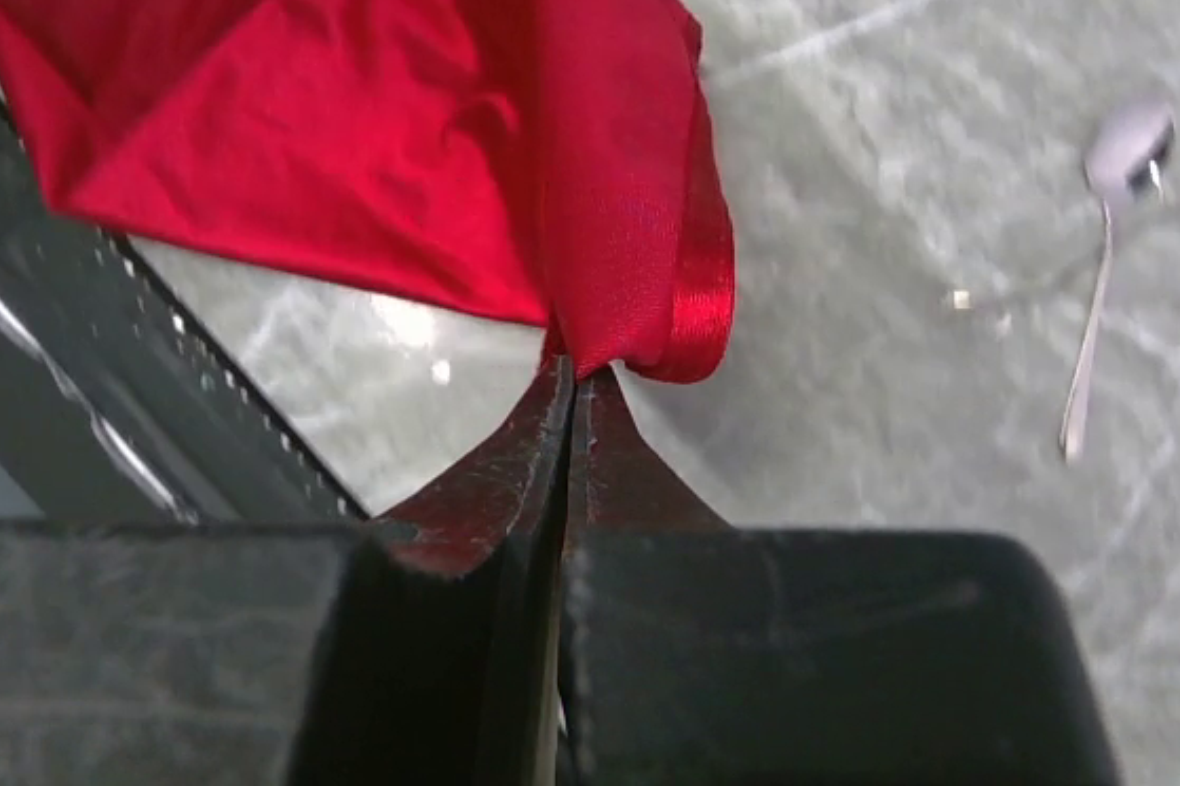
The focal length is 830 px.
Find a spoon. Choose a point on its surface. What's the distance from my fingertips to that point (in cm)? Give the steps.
Where the fingertips would meet: at (577, 381), depth ≈ 14.9 cm
Spoon: at (1128, 155), depth ≈ 36.5 cm
Ahead = object depth - fingertip depth = 36.5 - 14.9 = 21.6 cm
Right of the fingertips ≈ 23.6 cm
Down from the fingertips ≈ -7.3 cm
Distance = √(ahead² + right² + down²) = √(21.6² + 23.6² + (-7.3)²) = 32.8 cm
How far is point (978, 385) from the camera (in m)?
0.381
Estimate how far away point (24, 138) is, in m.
0.393
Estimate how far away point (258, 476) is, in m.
0.403
